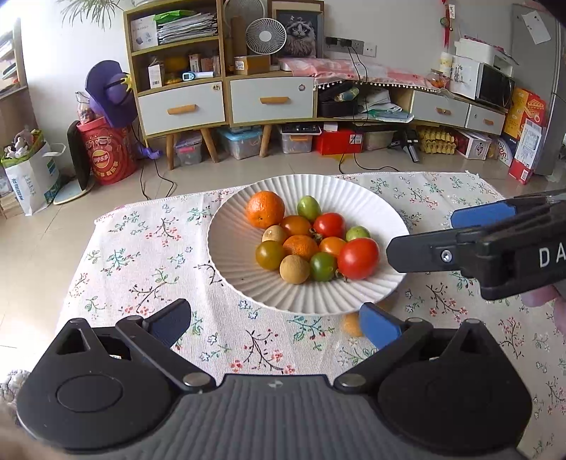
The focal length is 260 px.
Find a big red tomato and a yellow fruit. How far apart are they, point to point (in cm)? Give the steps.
Big red tomato: at (358, 259), depth ≈ 21.6 cm
Yellow fruit: at (293, 269), depth ≈ 23.1 cm
Gap in the image plane ≈ 5.5 cm
Depth gap = 23.1 - 21.6 = 1.5 cm
Straight-line distance = √(gap in the image plane² + depth gap²) = √(5.5² + 1.5²) = 5.7 cm
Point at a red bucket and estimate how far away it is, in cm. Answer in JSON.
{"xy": [113, 162], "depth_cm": 104.6}
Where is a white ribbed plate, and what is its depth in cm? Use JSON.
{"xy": [232, 240], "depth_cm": 27.2}
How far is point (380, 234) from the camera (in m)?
0.27
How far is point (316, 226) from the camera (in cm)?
27.9
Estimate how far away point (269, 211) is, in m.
0.27
